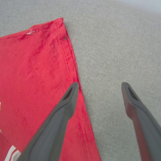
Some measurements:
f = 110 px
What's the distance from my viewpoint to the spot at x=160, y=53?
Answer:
Around 22.1 centimeters.
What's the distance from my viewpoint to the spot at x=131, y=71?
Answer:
Around 21.2 centimeters.
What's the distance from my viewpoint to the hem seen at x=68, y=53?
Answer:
Around 23.5 centimeters.
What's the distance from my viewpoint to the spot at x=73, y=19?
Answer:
Around 27.4 centimeters.
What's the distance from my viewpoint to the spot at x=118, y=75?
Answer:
Around 21.3 centimeters.
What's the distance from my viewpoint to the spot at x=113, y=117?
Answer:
Around 19.2 centimeters.
